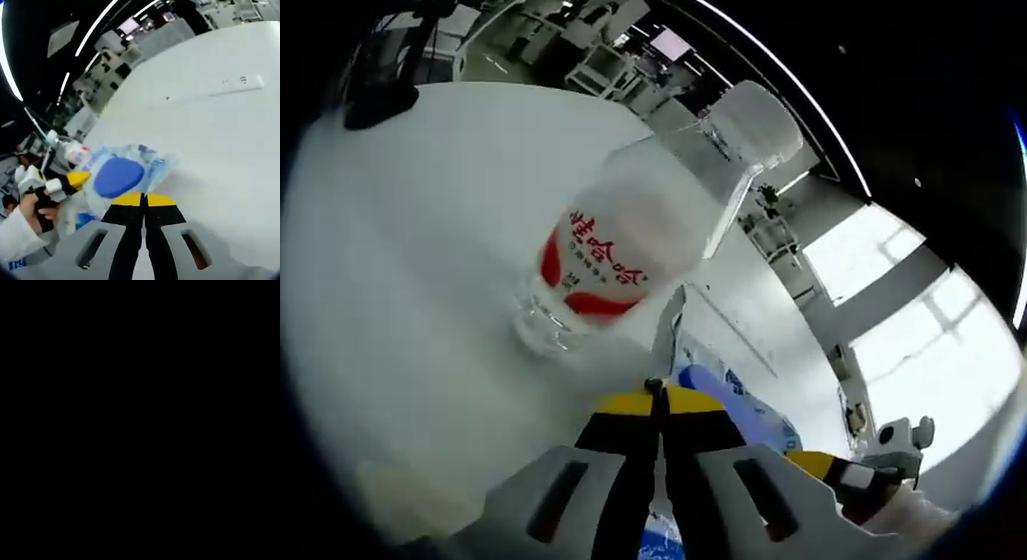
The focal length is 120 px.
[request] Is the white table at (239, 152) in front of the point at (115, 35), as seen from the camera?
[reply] yes
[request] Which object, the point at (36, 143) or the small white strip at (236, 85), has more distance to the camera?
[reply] the point at (36, 143)
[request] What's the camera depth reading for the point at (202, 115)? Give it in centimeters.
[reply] 20.0 cm
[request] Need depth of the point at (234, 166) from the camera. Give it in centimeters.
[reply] 12.0 cm
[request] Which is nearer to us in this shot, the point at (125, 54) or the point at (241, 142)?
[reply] the point at (241, 142)
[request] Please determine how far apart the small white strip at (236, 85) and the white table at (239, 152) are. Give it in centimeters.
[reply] 14.6 cm
